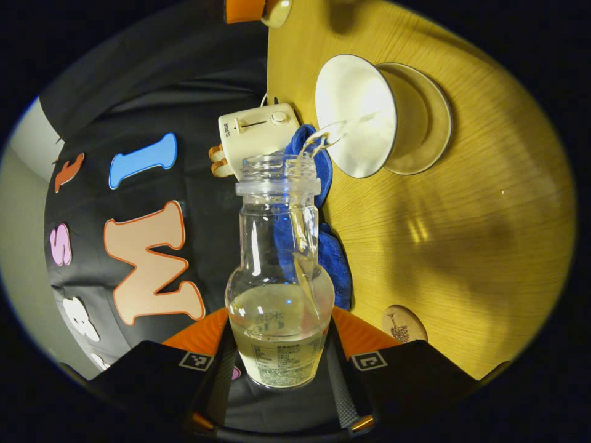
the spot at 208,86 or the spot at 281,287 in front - The spot at 281,287.
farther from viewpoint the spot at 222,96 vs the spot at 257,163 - The spot at 222,96.
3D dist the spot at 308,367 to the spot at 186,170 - 0.575 metres.
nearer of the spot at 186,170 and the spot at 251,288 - The spot at 251,288.
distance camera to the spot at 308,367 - 0.091 metres.
